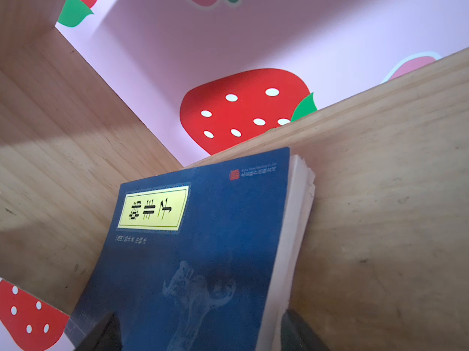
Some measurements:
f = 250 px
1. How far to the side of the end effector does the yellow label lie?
3.6 centimeters left
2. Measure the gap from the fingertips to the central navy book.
4.2 centimeters
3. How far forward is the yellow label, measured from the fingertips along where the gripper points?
11.0 centimeters
